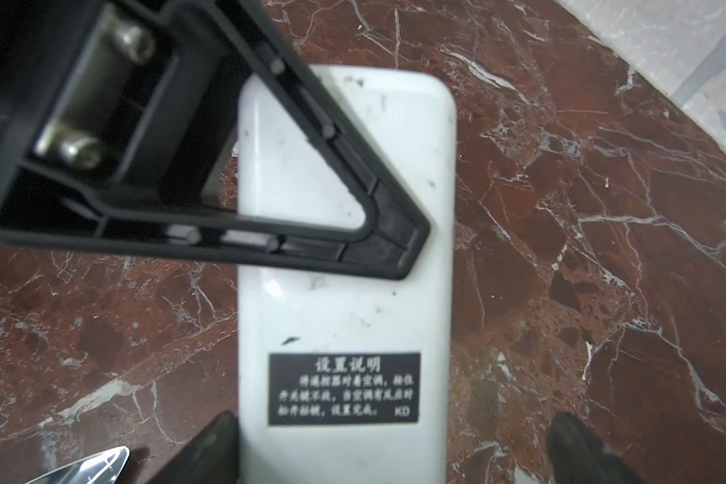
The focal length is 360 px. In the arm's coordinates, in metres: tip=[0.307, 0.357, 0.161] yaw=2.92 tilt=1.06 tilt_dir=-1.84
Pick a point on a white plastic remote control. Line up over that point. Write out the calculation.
White plastic remote control: at (344, 310)
Spot straight below the gripper: (386, 429)
Gap right in the picture ≈ -0.012 m
Gap up in the picture ≈ 0.021 m
Picture right, in the arm's axes = (cos(yaw), sin(yaw)) = (cos(2.92), sin(2.92)) = (-0.976, 0.220)
Picture up, in the arm's axes = (-sin(yaw), cos(yaw)) = (-0.220, -0.976)
Move = gap right × picture right + gap up × picture up = -0.012 × (-0.976, 0.220) + 0.021 × (-0.220, -0.976) = (0.007, -0.023) m
New position = tip + move = (0.307, 0.357) + (0.007, -0.023) = (0.314, 0.334) m
Length of the move = √(0.007² + (-0.023)²) = 0.024 m
Lined up to begin with (within 0.02 m)? 0.024 ≥ 0.02, so no
